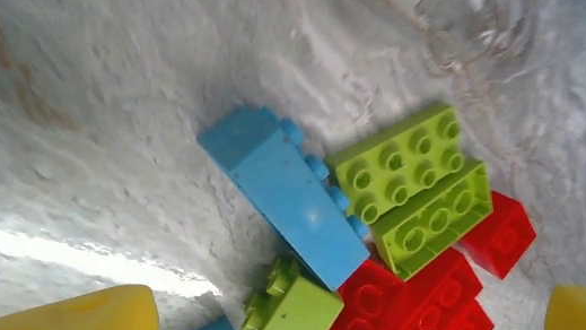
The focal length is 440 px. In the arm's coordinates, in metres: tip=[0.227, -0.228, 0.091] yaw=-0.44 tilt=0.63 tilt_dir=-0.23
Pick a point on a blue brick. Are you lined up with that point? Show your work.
Blue brick: at (288, 199)
Spot straight below the gripper: (219, 186)
Error right in the image: about 0.010 m
Error up in the image: about 0.005 m (measured parallel to the ground, though from here the point appears below the landing spot)
Image right, in the arm's axes = (cos(yaw), sin(yaw)) = (cos(-0.44), sin(-0.44)) = (0.905, -0.426)
Image up, in the arm's axes = (-sin(yaw), cos(yaw)) = (0.426, 0.905)
Move = error right * image right + error up * image up = 0.010 * (0.905, -0.426) + 0.005 * (0.426, 0.905) = (0.011, 0.000) m
New position = tip + move = (0.227, -0.228) + (0.011, 0.000) = (0.238, -0.228) m
Length of the move = sqrt(0.011^2 + 0.000^2) = 0.011 m
Lined up (within 0.02 m)? 0.011 < 0.02, so yes
